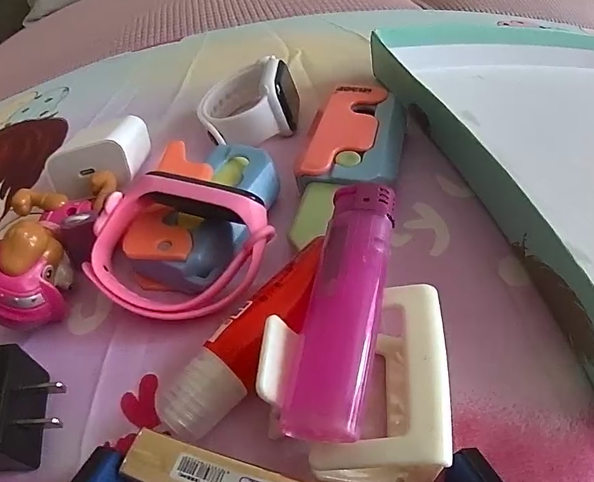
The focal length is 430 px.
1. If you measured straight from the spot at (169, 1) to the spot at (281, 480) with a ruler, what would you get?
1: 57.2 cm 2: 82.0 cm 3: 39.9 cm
1
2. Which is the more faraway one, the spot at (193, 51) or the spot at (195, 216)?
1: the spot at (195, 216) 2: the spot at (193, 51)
2
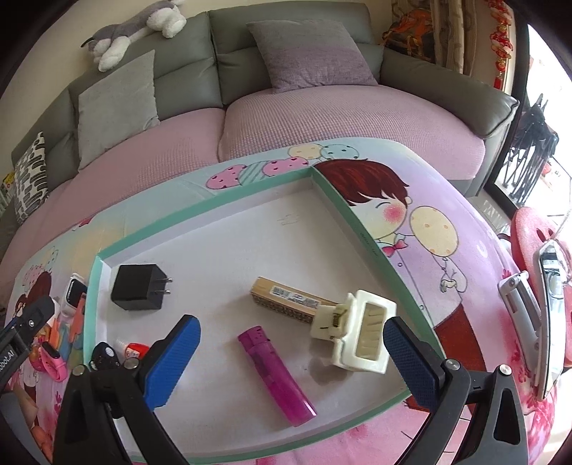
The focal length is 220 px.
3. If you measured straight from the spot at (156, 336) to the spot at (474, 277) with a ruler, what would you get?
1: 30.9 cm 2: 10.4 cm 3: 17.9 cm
1
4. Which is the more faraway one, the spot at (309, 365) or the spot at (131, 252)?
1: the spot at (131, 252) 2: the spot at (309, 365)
1
